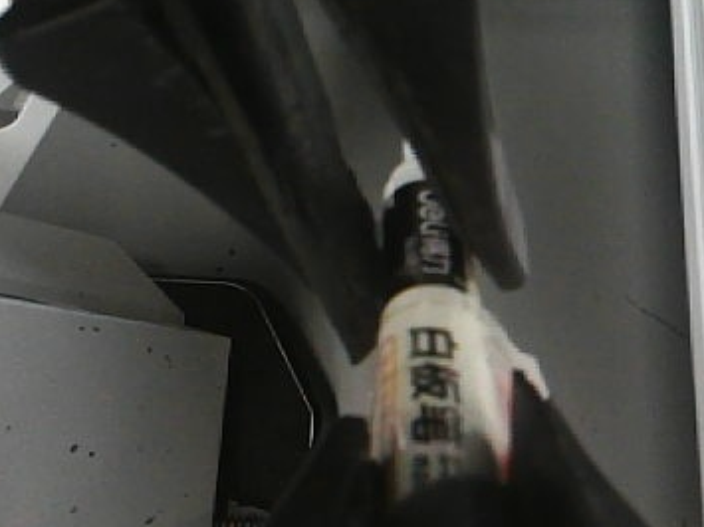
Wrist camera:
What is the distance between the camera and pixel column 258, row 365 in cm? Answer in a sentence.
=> It's roughly 98.7 centimeters from the lens.
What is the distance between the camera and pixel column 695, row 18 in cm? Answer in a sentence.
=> It's roughly 42.9 centimeters from the lens.
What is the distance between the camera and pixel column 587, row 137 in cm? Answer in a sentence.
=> It's roughly 111.5 centimeters from the lens.
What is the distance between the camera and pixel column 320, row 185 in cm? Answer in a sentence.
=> It's roughly 14.3 centimeters from the lens.
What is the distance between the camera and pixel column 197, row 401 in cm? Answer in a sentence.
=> It's roughly 83.8 centimeters from the lens.
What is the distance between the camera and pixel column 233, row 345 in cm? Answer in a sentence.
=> It's roughly 97.5 centimeters from the lens.
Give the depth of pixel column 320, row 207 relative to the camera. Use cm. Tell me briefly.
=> Approximately 14.4 centimeters.
